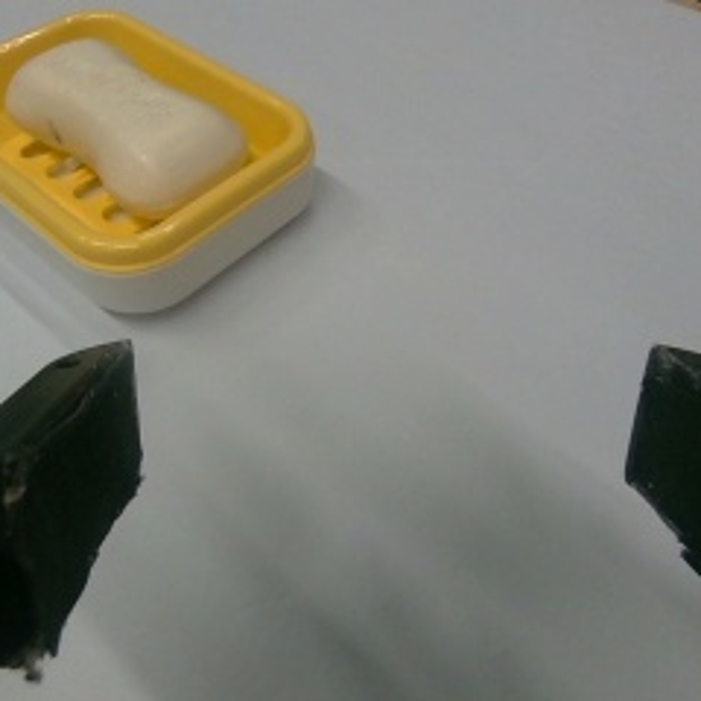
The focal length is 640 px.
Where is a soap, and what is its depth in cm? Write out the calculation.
Location: (127, 124)
Endpoints: (90, 165), (161, 79)
Apparent size = sqrt((161 - 90)^2 + (165 - 79)^2) = 112 px
True size: about 3.9 cm
Depth = focal length * true size / apparent size = 640 * 3.9 / 112 = 22.3 cm
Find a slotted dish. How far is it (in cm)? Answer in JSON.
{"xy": [144, 270], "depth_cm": 18.2}
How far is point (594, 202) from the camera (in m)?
0.247
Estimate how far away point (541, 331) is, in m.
0.209
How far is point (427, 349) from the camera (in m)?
0.204
